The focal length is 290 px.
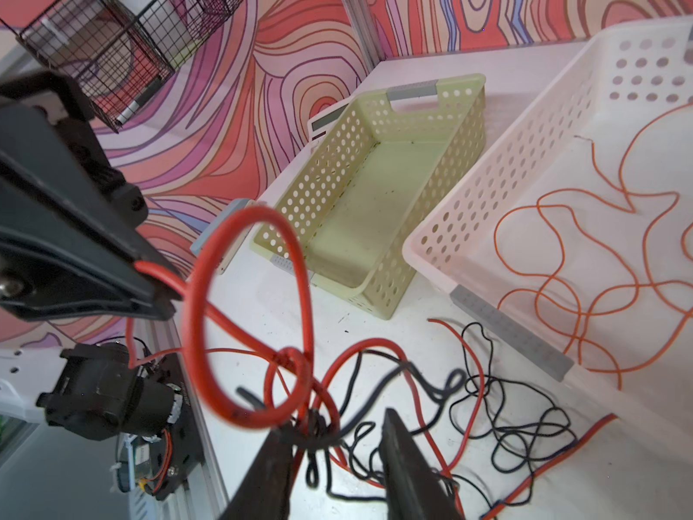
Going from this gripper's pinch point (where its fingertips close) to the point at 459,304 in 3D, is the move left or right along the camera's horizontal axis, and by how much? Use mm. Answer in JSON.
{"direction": "right", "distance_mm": 89}

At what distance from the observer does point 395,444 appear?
76mm

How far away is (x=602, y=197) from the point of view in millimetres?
289

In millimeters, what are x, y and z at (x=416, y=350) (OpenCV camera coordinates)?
(69, 86, 298)

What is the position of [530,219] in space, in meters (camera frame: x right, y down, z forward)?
(0.190, -0.039, 0.312)

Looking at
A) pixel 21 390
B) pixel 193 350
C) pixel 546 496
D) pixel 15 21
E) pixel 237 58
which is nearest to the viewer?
pixel 193 350

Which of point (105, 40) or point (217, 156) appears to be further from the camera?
point (217, 156)

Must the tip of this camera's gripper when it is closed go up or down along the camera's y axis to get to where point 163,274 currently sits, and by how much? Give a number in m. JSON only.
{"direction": "up", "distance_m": 0.046}

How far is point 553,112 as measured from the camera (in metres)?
0.301

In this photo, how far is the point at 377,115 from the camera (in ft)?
1.553

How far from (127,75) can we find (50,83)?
493mm

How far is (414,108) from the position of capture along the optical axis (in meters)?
0.425

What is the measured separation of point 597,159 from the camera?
0.312 m

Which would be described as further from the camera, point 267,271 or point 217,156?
point 217,156

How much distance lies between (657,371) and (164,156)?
2.354 ft

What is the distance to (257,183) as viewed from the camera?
2.243 ft

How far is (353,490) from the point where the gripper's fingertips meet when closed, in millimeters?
217

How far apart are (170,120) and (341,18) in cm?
43.4

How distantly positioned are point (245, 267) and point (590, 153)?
1.628ft

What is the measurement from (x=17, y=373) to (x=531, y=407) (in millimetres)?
479

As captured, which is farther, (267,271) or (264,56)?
(264,56)

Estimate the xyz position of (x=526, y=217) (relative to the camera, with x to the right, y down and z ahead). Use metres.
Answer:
(0.188, -0.042, 0.315)

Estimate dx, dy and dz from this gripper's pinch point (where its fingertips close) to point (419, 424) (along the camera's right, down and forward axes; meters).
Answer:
(0.070, 0.086, 0.168)

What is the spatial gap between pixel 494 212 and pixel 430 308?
0.119m

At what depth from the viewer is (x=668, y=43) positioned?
26.8cm

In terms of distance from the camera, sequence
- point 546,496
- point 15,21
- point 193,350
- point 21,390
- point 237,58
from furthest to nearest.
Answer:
point 237,58
point 15,21
point 21,390
point 546,496
point 193,350

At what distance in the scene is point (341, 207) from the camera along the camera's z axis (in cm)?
47.2
